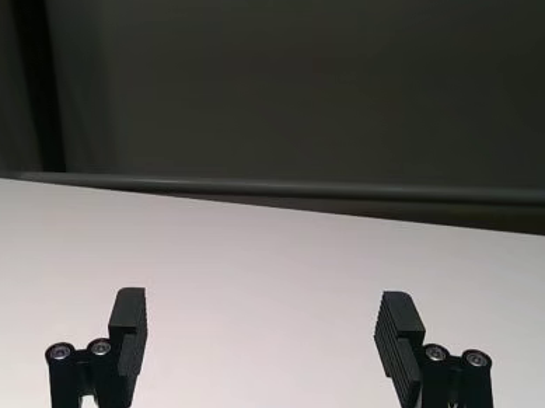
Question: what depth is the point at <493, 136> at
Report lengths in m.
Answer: Somewhere near 0.949 m.

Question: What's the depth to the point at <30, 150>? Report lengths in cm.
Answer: Its depth is about 97.6 cm.

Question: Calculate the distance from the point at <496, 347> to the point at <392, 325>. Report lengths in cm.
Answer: It's about 19.9 cm.

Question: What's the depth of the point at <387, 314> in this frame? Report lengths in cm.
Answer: Estimated at 16.2 cm.

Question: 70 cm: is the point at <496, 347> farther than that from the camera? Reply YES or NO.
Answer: NO

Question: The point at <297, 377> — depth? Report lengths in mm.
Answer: 295 mm.

